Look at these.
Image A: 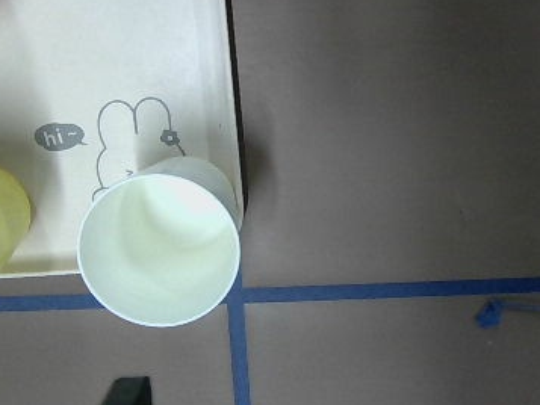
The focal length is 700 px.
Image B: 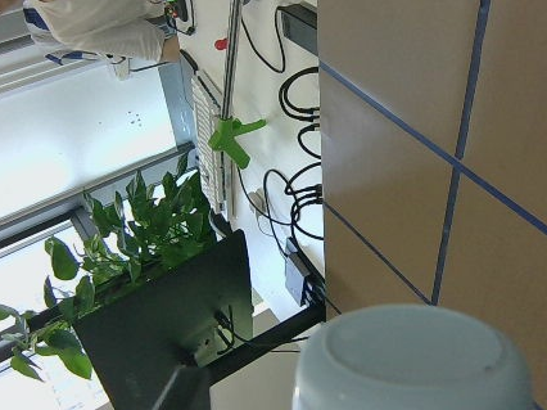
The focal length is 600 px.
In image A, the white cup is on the left.
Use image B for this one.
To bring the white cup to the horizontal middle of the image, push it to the left.
